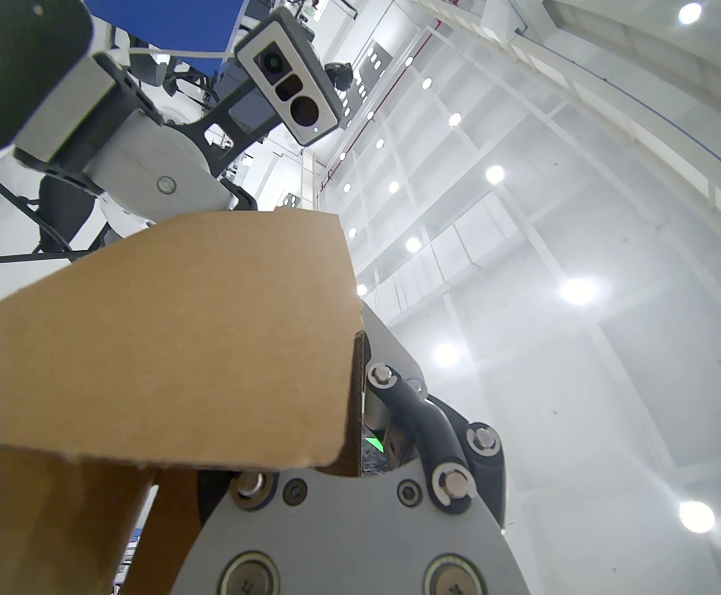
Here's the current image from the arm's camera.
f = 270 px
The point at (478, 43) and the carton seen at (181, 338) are 838.2 centimeters apart.
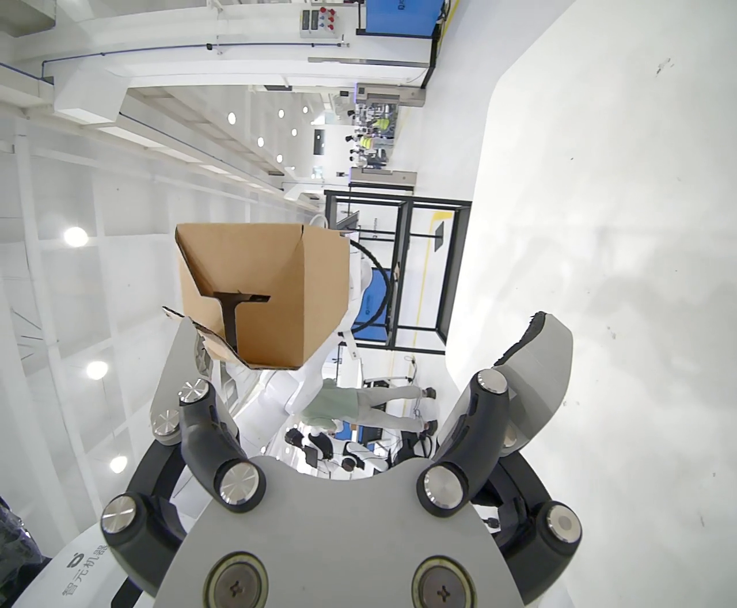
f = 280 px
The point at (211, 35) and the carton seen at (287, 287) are 404.9 centimeters apart.
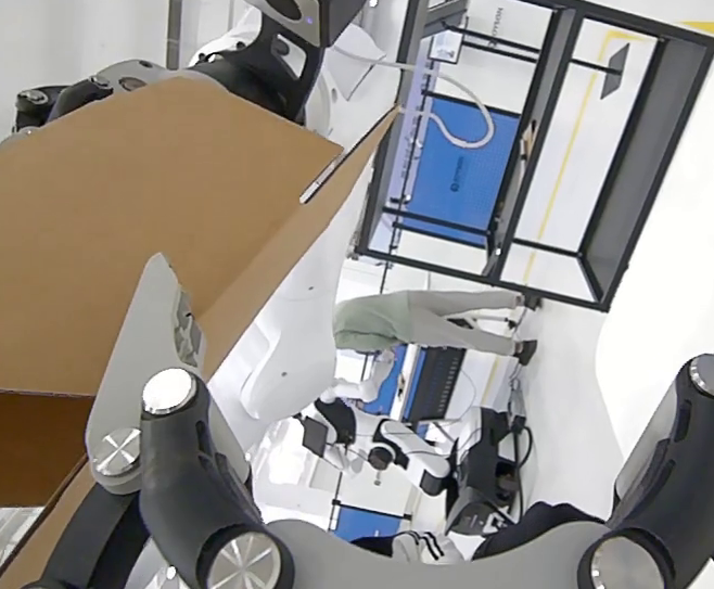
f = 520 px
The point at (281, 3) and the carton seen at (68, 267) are 11.0 centimeters apart.
